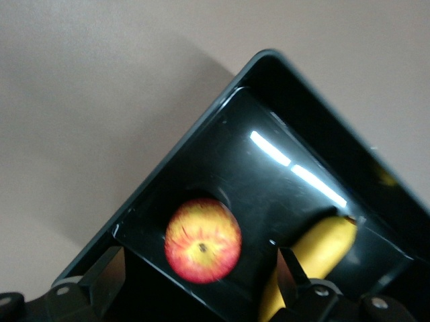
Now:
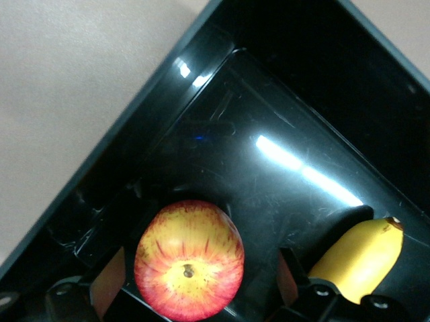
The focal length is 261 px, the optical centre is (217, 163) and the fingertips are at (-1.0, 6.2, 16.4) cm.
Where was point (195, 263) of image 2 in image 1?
[208, 243]
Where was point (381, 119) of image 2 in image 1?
[339, 150]
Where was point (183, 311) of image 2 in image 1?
[198, 275]
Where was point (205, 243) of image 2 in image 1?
[215, 230]
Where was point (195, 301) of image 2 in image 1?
[207, 269]
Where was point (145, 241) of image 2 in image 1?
[173, 226]
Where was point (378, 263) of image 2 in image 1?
[337, 248]
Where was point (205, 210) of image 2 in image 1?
[214, 206]
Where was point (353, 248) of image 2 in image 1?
[320, 237]
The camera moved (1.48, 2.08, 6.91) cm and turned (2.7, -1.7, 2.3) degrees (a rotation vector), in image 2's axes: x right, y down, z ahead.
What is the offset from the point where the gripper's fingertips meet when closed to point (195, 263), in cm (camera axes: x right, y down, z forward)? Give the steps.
In image 1: (208, 243)
Lens distortion: small
Corrected for the turn = (208, 243) rotated by (-2.7, 1.7, -2.3) degrees = (219, 257)
Disparity in x = 219 - 195 = 24 px
Pixels from centre = 219 - 217 = 2 px
Depth = (focal length * move right - pixels from centre * move ahead) / disparity = (261 * 1.48 - 2 * 6.91) / 24 = (386.28 - 13.82) / 24 = 372.46 / 24 = 15.5 cm
Right of the camera = (x - centre x) * depth / focal length = (195 - 217) * 15.5 / 261 = -1.3 cm
Down from the camera = (y - centre y) * depth / focal length = (263 - 163) * 15.5 / 261 = 5.9 cm
Offset = (right, down, depth) - fingertips = (-1.3, 5.9, 15.5) - (-1.0, 6.2, 16.4) = (-0.3, -0.3, -0.9) cm
Is that point where the fingertips would close? yes
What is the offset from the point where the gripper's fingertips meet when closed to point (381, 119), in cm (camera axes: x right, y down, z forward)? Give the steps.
In image 1: (339, 150)
Lens distortion: small
Corrected for the turn = (339, 150) rotated by (-2.7, 1.7, -2.3) degrees = (348, 157)
Disparity in y = 157 - 119 = 38 px
Pixels from centre = 157 - 163 = -6 px
Depth = (focal length * move down - pixels from centre * move ahead) / disparity = (261 * 2.08 - (-6) * 6.91) / 38 = (542.88 - (-41.46)) / 38 = 584.34 / 38 = 15.4 cm
Right of the camera = (x - centre x) * depth / focal length = (381 - 217) * 15.4 / 261 = 9.7 cm
Down from the camera = (y - centre y) * depth / focal length = (119 - 163) * 15.4 / 261 = -2.6 cm
Offset = (right, down, depth) - fingertips = (9.7, -2.6, 15.4) - (-1.0, 6.2, 16.4) = (10.7, -8.8, -1.0) cm
Is that point where the fingertips would close? no
